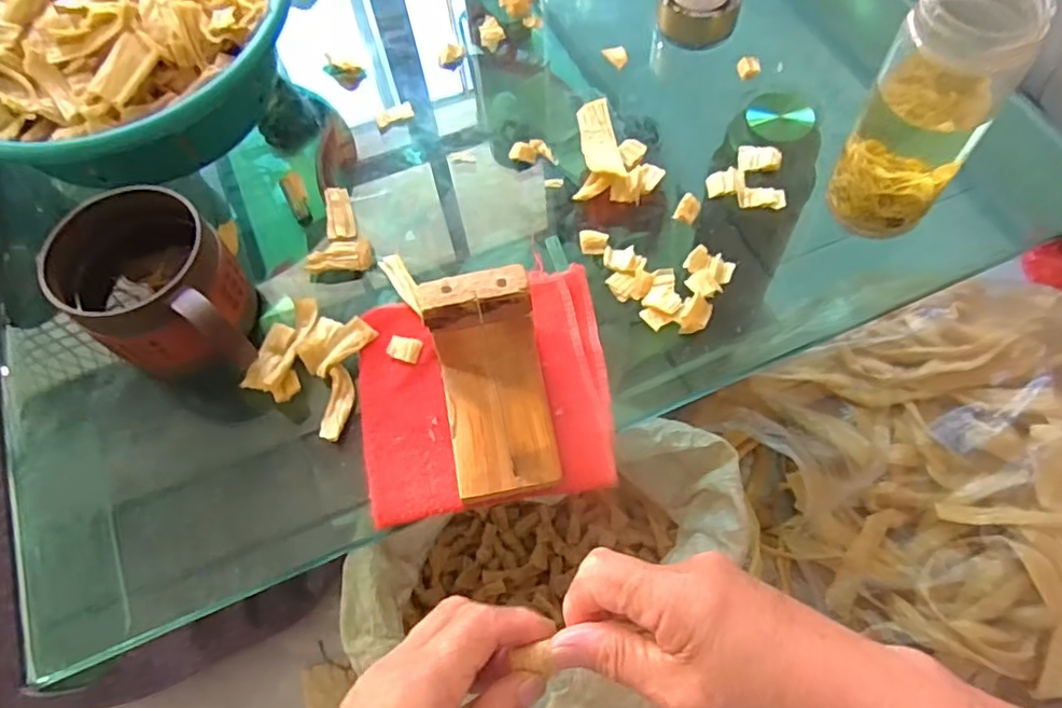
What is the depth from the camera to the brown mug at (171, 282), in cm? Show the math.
Edges: (39, 287), (255, 289)
True span across the view ≈ 13.7 cm
Apparent span = √((255 − 39)² + (289 − 287)²) = 216 px
Focal length ≈ 650 px
Depth = focal length × true span ÷ apparent span = 650 × 13.7 ÷ 216 = 41.2 cm
